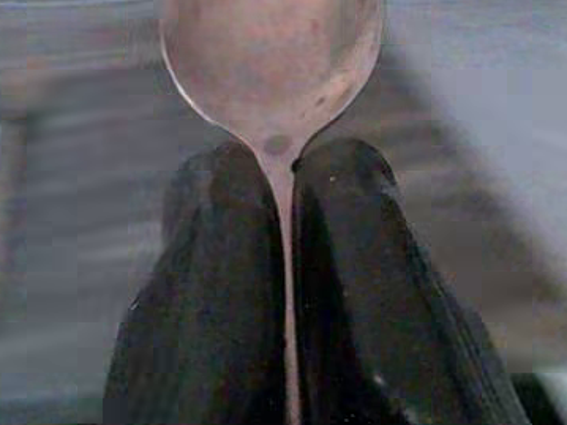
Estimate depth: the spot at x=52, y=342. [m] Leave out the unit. 0.215
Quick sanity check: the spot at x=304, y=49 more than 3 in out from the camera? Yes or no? Yes.
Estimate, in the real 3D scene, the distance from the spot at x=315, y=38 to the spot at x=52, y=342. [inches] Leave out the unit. 6.0
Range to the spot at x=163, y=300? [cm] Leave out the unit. 6.6
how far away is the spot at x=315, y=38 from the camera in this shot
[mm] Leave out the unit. 112
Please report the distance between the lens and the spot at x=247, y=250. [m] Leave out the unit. 0.070
